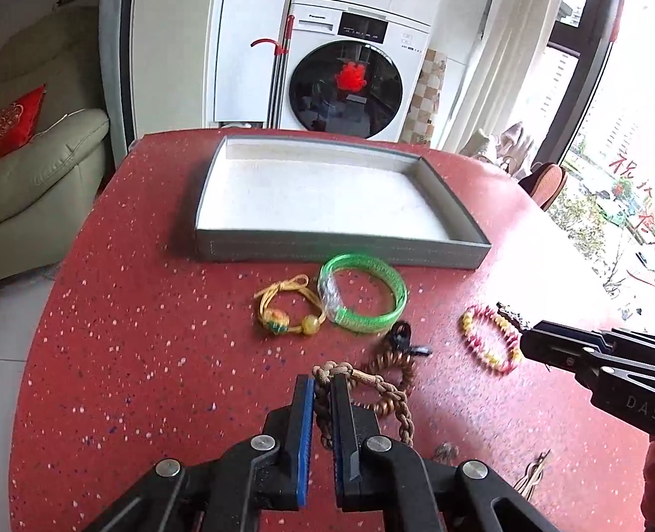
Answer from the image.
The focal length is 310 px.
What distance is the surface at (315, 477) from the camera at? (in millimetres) ~149 mm
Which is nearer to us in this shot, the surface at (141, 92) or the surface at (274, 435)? the surface at (274, 435)
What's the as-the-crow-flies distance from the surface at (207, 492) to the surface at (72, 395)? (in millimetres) ~180 mm
